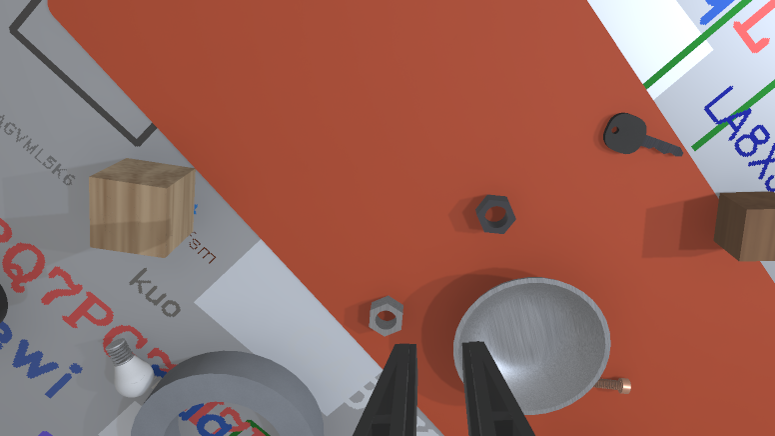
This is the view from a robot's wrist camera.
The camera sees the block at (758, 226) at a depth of 30.5 centimetres.
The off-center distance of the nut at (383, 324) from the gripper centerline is 2.9 centimetres to the left.
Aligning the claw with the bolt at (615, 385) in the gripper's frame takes 11.4 centimetres to the right and 14.6 centimetres down.
